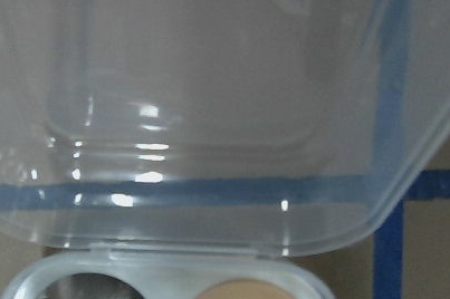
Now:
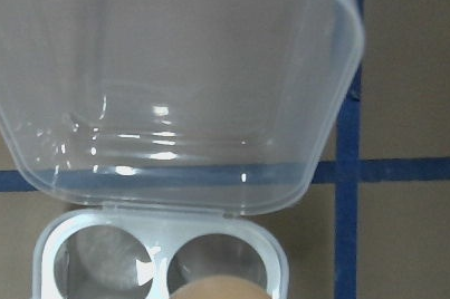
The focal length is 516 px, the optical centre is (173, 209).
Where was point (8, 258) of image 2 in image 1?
out of view
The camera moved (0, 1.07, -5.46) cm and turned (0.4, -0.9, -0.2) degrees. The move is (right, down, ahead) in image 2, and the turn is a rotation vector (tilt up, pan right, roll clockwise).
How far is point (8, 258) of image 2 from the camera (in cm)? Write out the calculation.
Match in image 1: out of view, so can't triangulate
Depth by eye ≈ 24.9 cm
